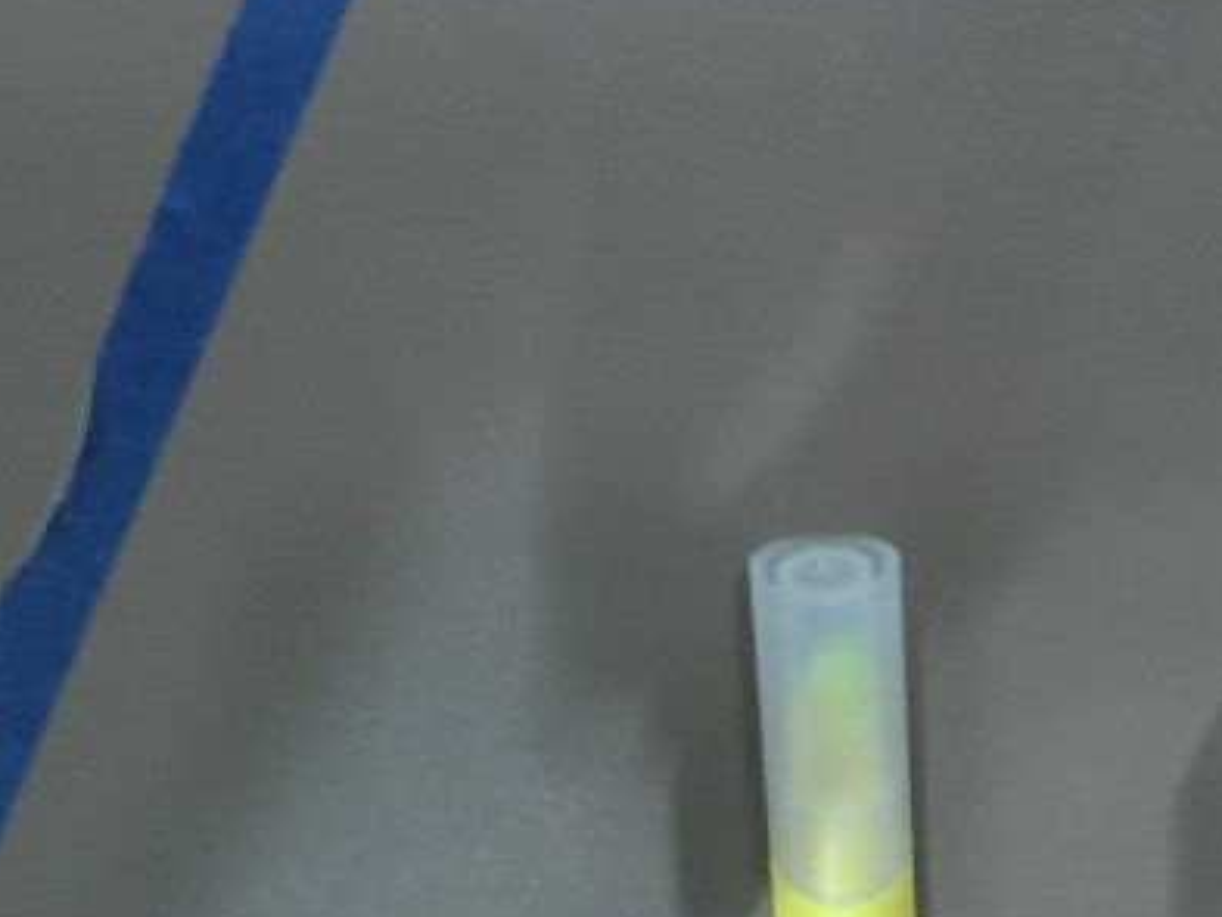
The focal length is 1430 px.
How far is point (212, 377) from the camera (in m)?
0.154
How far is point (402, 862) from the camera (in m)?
0.167
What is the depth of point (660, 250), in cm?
15.0
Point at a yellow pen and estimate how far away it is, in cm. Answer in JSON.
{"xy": [825, 592], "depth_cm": 14.3}
